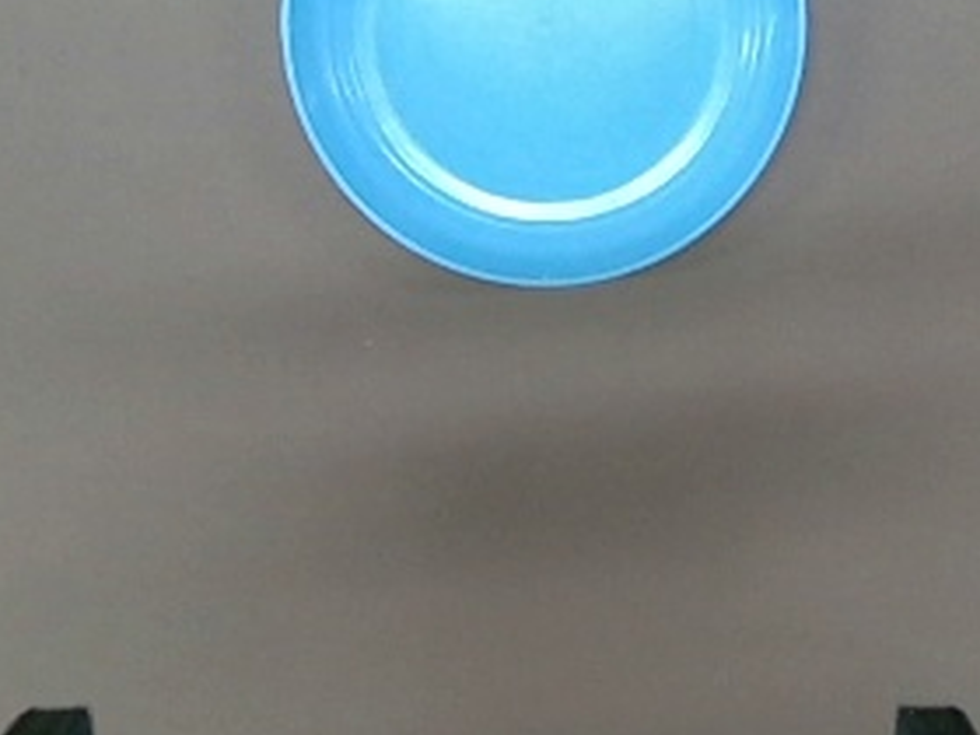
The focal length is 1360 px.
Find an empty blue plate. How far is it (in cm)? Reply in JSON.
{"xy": [544, 26], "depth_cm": 53.0}
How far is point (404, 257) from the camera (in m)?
0.550
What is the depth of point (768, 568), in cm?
57.0
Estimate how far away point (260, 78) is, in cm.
53.8
